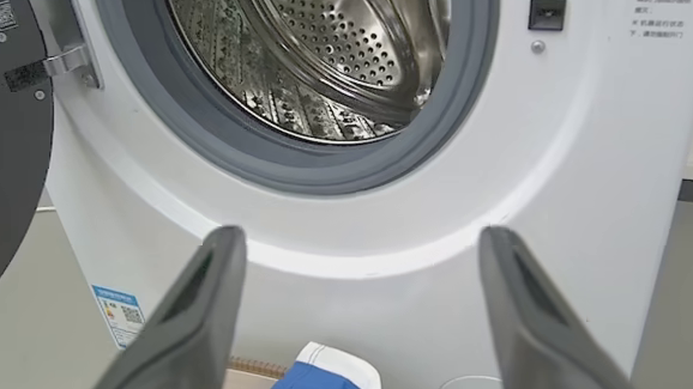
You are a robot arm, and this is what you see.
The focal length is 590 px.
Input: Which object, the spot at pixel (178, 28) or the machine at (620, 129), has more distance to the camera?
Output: The spot at pixel (178, 28)
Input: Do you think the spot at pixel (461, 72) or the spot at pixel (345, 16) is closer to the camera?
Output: The spot at pixel (461, 72)
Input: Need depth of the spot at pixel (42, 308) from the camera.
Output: 93.3 cm
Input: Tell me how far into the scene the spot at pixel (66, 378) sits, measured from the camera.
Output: 79.3 cm
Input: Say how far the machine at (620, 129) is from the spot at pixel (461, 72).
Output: 11.4 cm
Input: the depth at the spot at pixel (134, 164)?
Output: 60.1 cm
